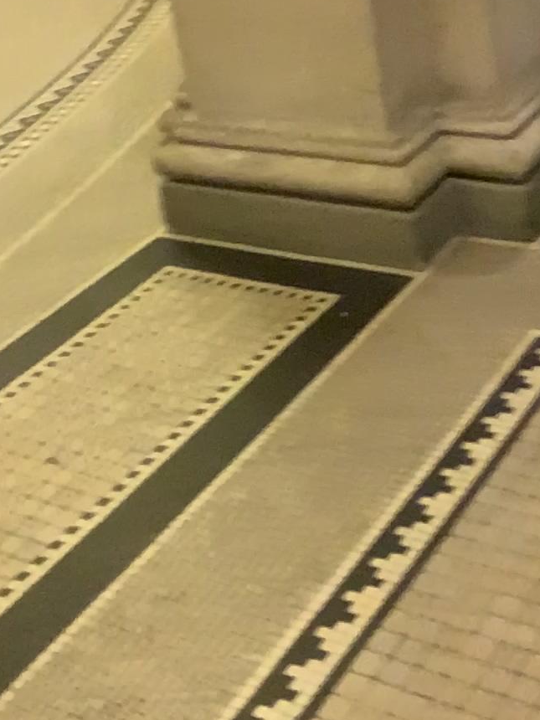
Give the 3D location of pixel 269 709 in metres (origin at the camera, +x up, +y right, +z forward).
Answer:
(-0.47, 0.00, 1.83)

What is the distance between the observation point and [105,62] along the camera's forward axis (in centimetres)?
441

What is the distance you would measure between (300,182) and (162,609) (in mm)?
1178

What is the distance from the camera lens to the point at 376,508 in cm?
216

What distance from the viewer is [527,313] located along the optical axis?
2.58 meters

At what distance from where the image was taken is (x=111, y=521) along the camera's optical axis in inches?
88.4

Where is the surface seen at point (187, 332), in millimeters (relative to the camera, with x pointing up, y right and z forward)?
(57, -170, 2748)

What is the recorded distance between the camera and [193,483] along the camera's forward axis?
2297 millimetres

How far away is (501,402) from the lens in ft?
7.71

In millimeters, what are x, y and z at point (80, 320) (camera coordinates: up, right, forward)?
(87, -406, 2867)

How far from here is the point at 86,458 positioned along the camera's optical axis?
7.92ft

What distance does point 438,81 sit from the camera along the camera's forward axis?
2881 millimetres

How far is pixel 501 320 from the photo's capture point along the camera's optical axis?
258 centimetres
